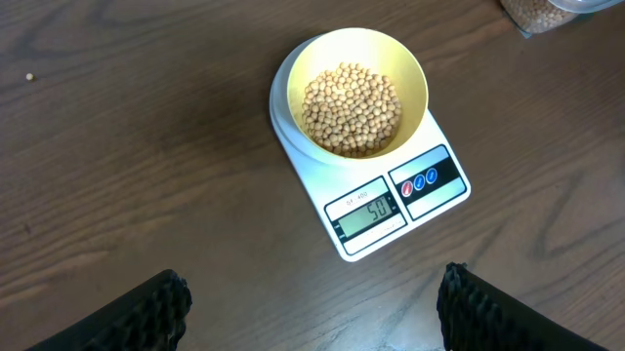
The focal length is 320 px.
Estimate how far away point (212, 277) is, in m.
0.31
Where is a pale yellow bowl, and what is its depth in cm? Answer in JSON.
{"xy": [349, 93], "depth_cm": 30.4}
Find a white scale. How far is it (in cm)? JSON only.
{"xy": [420, 211], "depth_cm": 31.6}
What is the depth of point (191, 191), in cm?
32.7
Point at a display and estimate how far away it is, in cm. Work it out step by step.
Position in the image: (368, 212)
Edges: (342, 228), (387, 205)
Size in pixels = √((387 - 342)² + (228 - 205)²) = 51 px
Physical size ≈ 5.0 cm
Distance = focal length · physical size / size in pixels = 320 · 5.0 / 51 = 31.4 cm
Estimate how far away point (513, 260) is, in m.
0.33
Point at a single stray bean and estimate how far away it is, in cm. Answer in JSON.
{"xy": [30, 77], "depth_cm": 34.4}
